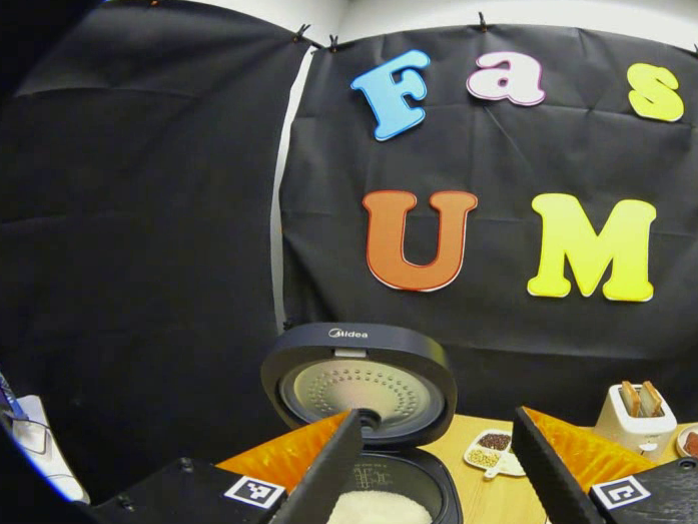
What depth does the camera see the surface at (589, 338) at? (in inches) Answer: I'd estimate 22.4 inches.
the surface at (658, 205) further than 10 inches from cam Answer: Yes.
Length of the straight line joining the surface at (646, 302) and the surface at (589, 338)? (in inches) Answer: I get 7.0 inches.
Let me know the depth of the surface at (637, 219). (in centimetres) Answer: Estimated at 50.9 centimetres.
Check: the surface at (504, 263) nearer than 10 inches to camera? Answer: No.
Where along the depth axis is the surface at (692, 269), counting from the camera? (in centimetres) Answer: Close to 41.0 centimetres.
